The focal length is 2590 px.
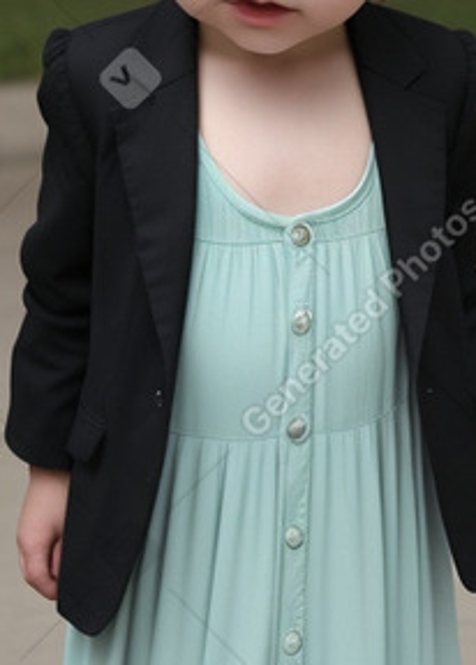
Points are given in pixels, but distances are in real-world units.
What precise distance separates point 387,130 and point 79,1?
22.7 feet

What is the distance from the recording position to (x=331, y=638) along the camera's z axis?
2914 mm

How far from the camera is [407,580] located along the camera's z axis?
9.73ft

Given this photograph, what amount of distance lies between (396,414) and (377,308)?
149mm

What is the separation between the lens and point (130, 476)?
2.83m

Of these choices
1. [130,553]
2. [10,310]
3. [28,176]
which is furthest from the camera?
[28,176]

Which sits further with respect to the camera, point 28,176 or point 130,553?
point 28,176

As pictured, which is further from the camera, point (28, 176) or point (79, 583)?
point (28, 176)

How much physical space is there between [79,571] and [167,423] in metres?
0.20

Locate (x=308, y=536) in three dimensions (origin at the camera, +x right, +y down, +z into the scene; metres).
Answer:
(0.08, 0.23, 2.90)

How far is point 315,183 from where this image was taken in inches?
113

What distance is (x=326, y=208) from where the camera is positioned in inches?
113

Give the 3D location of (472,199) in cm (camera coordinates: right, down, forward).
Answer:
(27, -16, 304)

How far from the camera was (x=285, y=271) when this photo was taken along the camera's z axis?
2.86 metres

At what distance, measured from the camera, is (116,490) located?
284cm

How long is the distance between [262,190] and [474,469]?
0.41 meters

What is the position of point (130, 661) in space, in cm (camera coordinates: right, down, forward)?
(-12, 38, 295)

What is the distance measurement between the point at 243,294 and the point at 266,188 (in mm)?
121

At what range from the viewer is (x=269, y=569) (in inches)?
113

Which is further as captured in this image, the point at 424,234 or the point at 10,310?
the point at 10,310

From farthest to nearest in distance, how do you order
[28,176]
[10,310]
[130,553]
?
[28,176]
[10,310]
[130,553]

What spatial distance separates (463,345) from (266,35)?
0.44 m

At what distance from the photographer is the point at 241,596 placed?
2.88m
